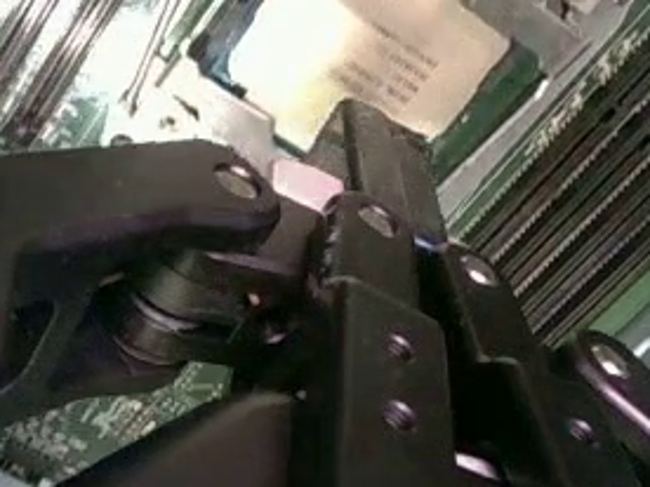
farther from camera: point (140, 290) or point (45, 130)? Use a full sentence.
Checking point (140, 290) against point (45, 130), the farther from the camera turns out to be point (45, 130).
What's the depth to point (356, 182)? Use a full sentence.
Along the camera's viewing axis, point (356, 182) is 14.2 centimetres out.
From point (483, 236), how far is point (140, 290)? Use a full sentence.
Measured in 3D, the distance from point (483, 236) to point (140, 290) is 11.5 centimetres.
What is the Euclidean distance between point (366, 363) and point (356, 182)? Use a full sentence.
Going straight from point (366, 363) to point (356, 182) covers 5.8 centimetres.
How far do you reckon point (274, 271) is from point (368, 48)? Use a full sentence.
A string stretched from point (274, 271) to point (368, 48) would measure 7.9 centimetres.
